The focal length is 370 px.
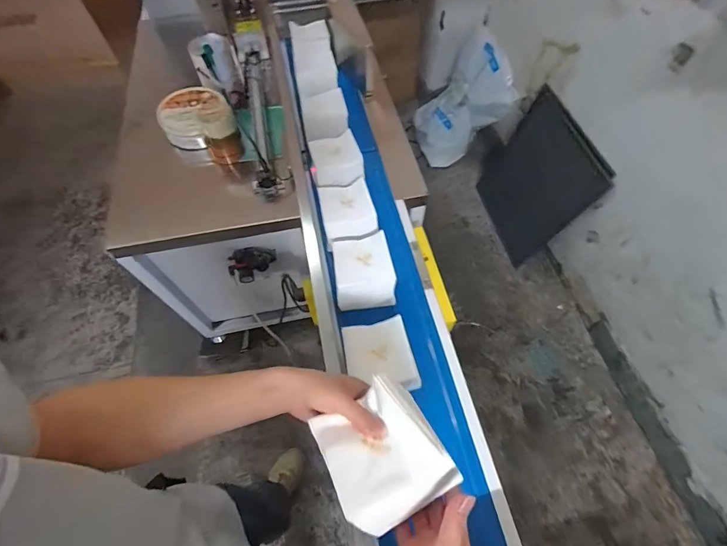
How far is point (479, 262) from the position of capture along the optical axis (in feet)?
5.729

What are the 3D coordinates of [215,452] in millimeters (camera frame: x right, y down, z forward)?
(-534, 648, 1319)

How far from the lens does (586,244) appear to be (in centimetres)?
145.1

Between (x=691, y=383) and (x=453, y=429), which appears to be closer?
(x=453, y=429)

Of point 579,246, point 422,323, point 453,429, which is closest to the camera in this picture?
point 453,429

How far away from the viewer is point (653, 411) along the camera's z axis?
4.260 feet

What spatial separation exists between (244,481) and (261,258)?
0.806m

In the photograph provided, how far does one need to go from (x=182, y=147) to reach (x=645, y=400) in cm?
176.0

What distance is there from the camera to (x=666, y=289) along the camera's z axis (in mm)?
1205

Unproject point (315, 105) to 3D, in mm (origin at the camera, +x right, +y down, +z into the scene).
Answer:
(-130, -457, 994)

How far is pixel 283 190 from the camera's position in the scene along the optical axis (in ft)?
3.172

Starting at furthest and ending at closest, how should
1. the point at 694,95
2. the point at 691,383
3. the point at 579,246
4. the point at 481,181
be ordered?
the point at 481,181 > the point at 579,246 > the point at 691,383 > the point at 694,95

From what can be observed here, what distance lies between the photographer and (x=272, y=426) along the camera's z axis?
1.373 metres

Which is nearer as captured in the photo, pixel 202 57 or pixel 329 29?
pixel 202 57

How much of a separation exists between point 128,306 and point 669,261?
2.151 m

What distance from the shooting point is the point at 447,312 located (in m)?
0.821

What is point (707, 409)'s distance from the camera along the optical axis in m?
1.150

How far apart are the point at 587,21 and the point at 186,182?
6.094 feet

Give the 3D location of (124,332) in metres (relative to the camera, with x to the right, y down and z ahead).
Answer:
(-1.082, 0.270, 1.660)

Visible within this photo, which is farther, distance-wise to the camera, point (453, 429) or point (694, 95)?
point (694, 95)

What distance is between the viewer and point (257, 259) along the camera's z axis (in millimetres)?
1034

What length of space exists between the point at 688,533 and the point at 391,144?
1560mm

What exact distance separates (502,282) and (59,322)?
200.7 cm
